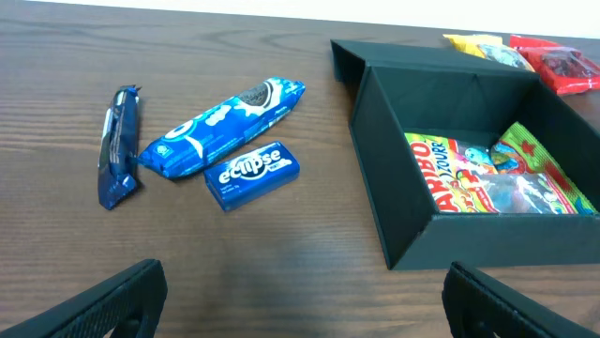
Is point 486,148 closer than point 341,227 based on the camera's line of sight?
No

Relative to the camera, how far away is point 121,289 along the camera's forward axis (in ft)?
0.247

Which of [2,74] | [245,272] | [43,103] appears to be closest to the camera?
[245,272]

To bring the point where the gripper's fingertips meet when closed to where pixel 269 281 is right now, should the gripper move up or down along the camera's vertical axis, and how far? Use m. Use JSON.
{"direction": "down", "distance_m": 0.048}

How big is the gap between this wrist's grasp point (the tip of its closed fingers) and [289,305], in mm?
134

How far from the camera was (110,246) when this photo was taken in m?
0.228

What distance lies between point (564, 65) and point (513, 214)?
18.30 inches

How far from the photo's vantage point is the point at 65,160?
27.7cm

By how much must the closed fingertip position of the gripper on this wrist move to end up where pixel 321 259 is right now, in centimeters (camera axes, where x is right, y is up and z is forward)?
(1.6, -3.7, 14.6)

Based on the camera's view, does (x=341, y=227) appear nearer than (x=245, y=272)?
No

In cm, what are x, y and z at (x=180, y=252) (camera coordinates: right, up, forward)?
(-9.3, -6.3, 23.1)

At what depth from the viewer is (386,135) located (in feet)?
0.856

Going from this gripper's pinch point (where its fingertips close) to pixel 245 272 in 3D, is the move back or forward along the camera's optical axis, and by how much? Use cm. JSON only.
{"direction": "forward", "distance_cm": 13.1}

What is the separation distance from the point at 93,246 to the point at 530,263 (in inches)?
13.77

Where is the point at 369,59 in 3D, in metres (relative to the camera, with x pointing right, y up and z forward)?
(0.069, 0.112, 0.310)

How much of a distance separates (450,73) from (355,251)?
0.211 meters

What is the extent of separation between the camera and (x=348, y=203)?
28.3 cm

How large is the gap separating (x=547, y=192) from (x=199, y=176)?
0.325m

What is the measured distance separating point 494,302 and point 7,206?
1.069 ft

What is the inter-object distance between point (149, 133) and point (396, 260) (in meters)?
0.265

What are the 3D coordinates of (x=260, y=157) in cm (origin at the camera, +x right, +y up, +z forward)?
(-3.8, 1.2, 27.6)

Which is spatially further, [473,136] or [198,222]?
[473,136]

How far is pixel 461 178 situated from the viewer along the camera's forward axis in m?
0.297

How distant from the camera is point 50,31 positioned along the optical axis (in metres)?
0.426

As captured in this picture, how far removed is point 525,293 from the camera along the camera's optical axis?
0.242 m

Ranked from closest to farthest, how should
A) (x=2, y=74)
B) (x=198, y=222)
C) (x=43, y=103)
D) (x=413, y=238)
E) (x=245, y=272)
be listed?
1. (x=413, y=238)
2. (x=245, y=272)
3. (x=198, y=222)
4. (x=43, y=103)
5. (x=2, y=74)

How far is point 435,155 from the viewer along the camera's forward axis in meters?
0.313
